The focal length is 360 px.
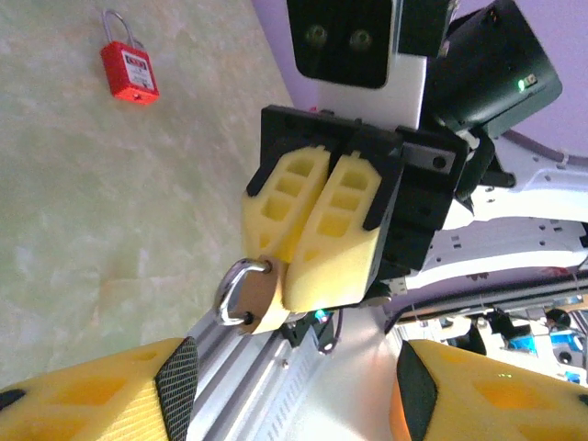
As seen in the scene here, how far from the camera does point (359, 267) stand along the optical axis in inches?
5.06

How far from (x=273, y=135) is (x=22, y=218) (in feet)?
0.56

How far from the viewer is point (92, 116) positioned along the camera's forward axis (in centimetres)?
29.3

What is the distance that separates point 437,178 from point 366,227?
63 millimetres

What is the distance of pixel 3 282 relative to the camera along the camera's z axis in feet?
0.68

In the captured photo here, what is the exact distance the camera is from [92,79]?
0.30 m

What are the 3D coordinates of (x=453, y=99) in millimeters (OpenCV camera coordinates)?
(96, -73, 216)

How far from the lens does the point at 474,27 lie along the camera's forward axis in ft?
0.67

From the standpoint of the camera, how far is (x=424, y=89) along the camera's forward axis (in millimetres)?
221

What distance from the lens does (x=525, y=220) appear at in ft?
1.27

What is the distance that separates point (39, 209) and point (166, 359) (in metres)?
0.21

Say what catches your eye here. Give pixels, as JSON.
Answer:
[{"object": "silver shackle", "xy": [223, 293]}]

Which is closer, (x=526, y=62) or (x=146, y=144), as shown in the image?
(x=526, y=62)

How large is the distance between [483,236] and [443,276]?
0.06 m

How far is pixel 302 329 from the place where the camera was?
0.47 meters

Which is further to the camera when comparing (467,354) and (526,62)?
(526,62)

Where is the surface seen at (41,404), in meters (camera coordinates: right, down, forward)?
(-0.043, 0.031, 0.060)

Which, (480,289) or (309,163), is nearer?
(309,163)
